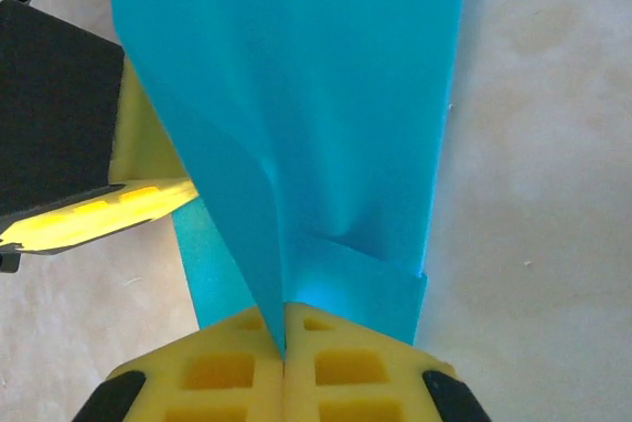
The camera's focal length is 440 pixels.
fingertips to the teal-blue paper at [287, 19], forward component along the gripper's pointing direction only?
The teal-blue paper at [287, 19]: 64mm.
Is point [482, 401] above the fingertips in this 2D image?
No.
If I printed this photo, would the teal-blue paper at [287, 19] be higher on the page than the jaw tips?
Yes.
